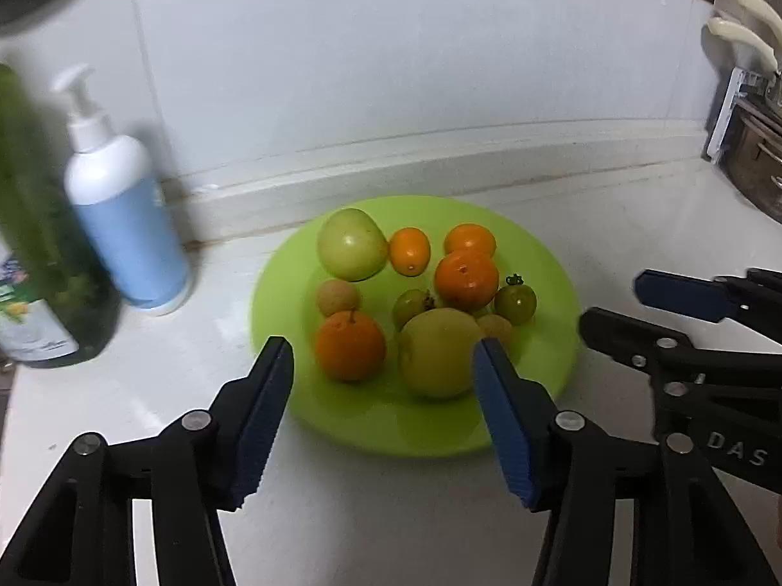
Question: Tell me how wide the green apple near (349, 244) is. No need to be exact.
Answer: 0.05m

Question: In terms of distance to the camera, which is greater: the green apple near (349, 244) or the lime green plate near (378, 415)?
Answer: the green apple

Question: How far back from the lens is the large yellow-green fruit near (435, 343)? No need to be exact.
Answer: 0.20m

